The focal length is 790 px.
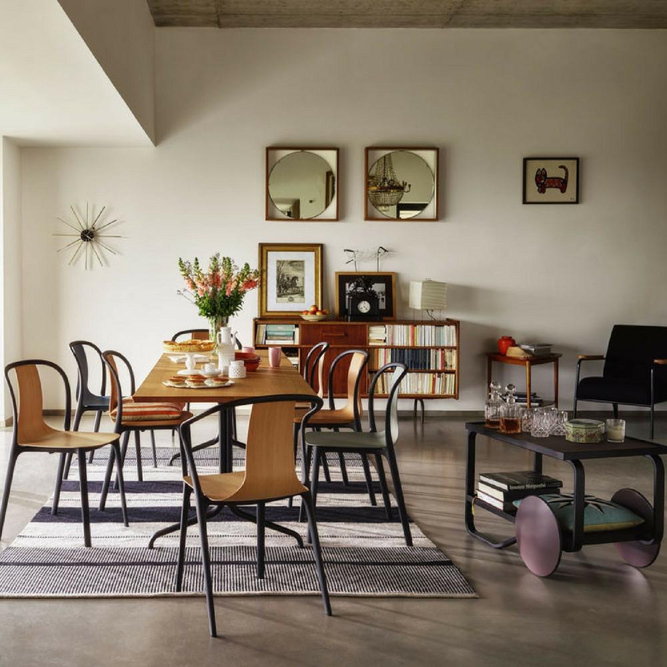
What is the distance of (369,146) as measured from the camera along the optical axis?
7379mm

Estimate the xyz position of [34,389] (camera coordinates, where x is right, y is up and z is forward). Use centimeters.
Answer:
(-145, -27, 384)

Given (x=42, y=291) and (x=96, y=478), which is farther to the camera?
(x=42, y=291)

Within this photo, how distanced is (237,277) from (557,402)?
4.06 m

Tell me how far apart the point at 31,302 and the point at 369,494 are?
424 cm

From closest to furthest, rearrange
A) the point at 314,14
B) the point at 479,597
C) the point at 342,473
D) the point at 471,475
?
the point at 479,597, the point at 471,475, the point at 342,473, the point at 314,14

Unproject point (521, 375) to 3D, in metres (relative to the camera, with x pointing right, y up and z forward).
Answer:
(1.79, -0.40, 7.55)

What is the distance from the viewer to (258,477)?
2926mm

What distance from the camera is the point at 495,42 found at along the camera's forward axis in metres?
7.40

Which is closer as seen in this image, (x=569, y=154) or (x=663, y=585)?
(x=663, y=585)

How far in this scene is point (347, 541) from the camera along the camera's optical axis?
149 inches

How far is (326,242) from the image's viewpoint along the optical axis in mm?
7430

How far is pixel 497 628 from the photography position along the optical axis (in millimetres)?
2830

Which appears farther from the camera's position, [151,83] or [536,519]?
[151,83]

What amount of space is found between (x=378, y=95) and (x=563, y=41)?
1.81m

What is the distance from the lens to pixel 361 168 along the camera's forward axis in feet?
24.3

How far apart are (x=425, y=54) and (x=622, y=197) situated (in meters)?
2.31

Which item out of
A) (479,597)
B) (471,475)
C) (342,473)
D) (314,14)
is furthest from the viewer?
(314,14)

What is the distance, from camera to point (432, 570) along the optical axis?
3383 millimetres

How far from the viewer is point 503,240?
7508mm

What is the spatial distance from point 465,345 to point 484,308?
39 centimetres

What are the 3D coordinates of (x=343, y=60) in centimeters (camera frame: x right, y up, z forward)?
(10, 253, 735)

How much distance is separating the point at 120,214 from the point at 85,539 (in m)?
4.27
